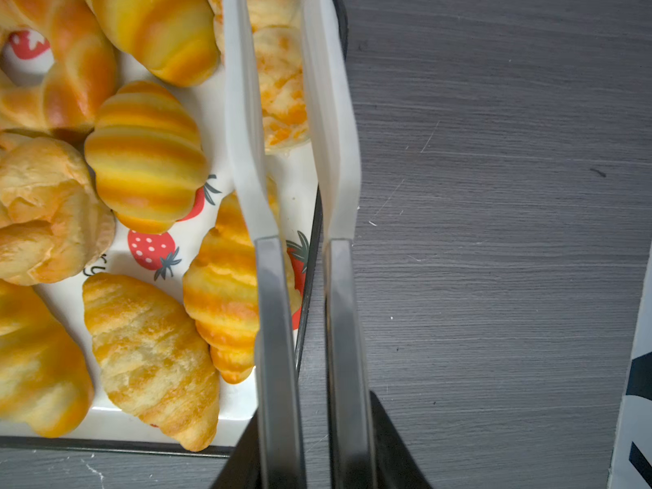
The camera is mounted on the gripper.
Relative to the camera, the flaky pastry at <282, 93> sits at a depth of 165 millimetres.
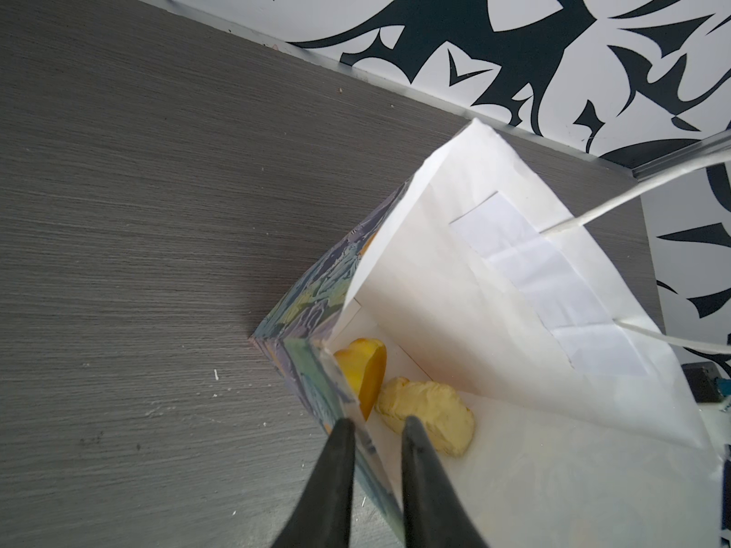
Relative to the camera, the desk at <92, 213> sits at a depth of 277 millimetres.
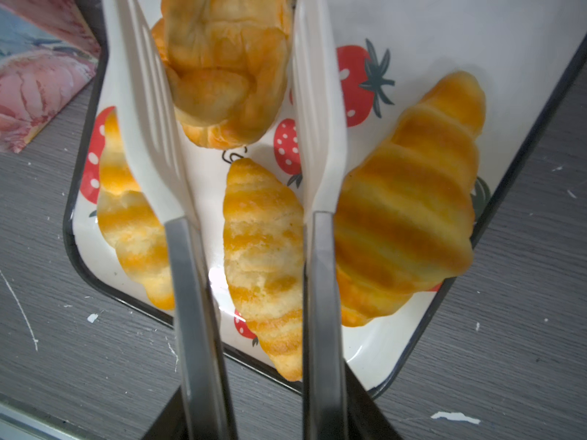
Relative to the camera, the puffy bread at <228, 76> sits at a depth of 106 millimetres.
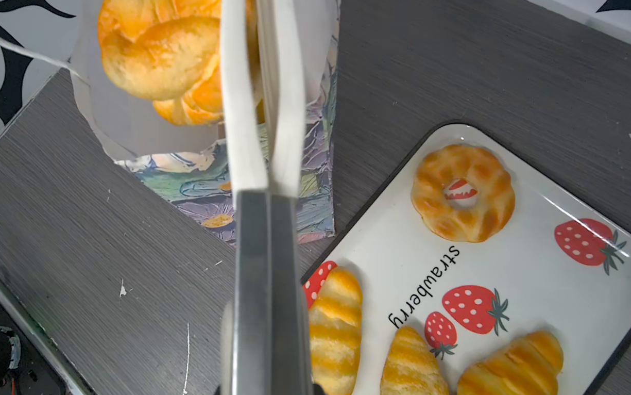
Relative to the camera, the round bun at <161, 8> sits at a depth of 117 millimetres.
